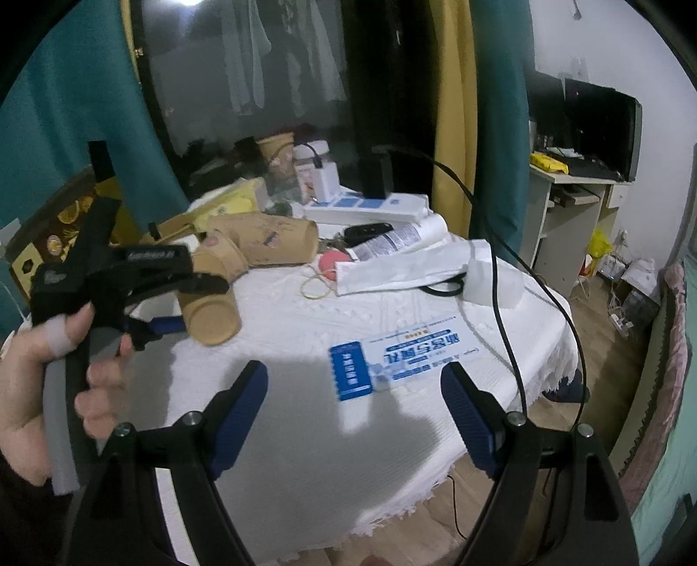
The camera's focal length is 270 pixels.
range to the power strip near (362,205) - 38 centimetres
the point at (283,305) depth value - 28 centimetres
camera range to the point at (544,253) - 118 centimetres
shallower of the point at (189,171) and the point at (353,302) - the point at (353,302)
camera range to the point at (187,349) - 25 centimetres
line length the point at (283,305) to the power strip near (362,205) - 20 centimetres
